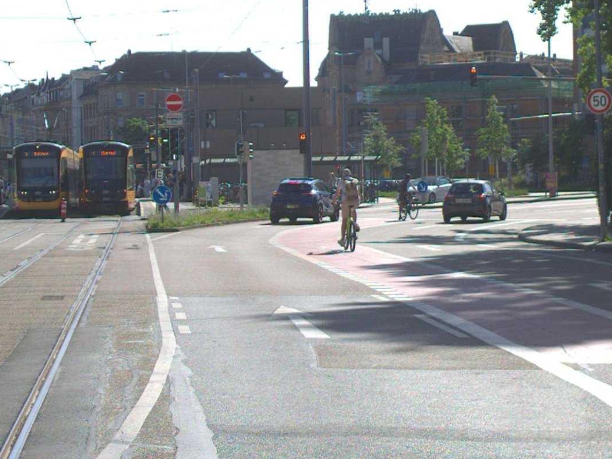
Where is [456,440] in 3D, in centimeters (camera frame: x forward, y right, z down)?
(1183, 90, 125)

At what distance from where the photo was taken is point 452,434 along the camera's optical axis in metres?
12.0

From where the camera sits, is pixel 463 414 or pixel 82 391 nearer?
pixel 463 414

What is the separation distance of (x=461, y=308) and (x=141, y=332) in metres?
4.61

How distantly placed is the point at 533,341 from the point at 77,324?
16.6ft

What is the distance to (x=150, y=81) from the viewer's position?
65337 millimetres

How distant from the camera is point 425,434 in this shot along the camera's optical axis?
1196 cm

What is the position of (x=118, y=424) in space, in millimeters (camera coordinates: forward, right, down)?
(12142, -1150, 1190)

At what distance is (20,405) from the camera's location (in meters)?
13.5

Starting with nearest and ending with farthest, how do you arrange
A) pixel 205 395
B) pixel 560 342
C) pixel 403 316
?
1. pixel 205 395
2. pixel 560 342
3. pixel 403 316

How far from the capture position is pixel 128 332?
64.3 feet

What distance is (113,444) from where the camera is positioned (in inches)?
441

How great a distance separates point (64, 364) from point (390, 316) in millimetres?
5714

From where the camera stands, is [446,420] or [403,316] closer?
[446,420]

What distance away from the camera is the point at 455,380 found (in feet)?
49.4

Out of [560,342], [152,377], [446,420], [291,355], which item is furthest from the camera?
[560,342]

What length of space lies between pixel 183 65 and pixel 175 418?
5325 centimetres

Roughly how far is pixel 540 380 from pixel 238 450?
14.8 feet

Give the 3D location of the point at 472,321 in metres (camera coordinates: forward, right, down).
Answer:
(20.97, 1.77, 0.97)

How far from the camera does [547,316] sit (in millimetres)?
21629

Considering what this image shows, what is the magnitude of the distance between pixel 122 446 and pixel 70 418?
4.98ft

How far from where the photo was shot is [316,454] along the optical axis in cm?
1114

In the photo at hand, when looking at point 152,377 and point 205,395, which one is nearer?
point 205,395
